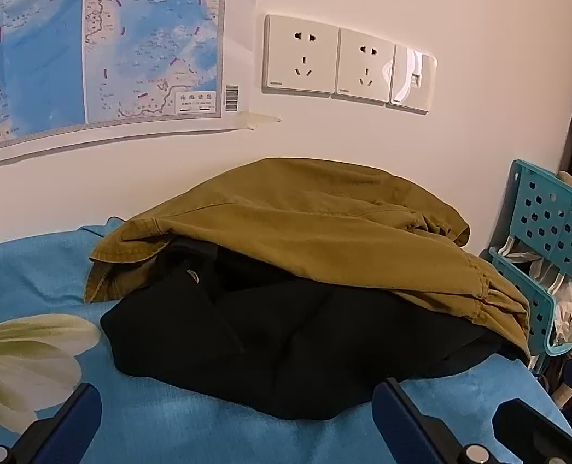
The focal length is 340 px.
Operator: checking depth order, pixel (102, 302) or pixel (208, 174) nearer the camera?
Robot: Pixel (102, 302)
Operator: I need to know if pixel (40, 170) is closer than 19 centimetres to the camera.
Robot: No
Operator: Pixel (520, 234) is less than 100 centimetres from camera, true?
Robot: Yes
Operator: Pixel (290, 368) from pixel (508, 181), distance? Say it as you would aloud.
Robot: Sixty-nine centimetres
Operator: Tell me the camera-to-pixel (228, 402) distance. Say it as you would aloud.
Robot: Twenty-one centimetres
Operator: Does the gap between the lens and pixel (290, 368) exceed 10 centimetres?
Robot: Yes
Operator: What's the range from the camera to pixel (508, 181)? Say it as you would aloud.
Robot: Sixty-three centimetres
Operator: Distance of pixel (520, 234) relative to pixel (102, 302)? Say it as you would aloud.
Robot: Seventy-two centimetres
